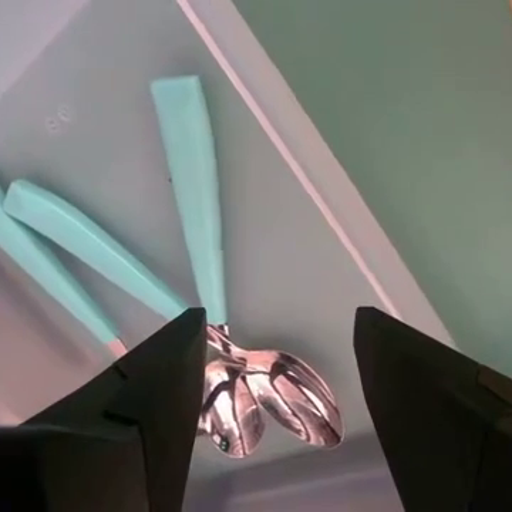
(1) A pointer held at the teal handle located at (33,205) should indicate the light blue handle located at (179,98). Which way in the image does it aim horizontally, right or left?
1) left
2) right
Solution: 2
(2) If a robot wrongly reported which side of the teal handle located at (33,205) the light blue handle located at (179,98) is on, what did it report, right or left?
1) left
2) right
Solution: 1
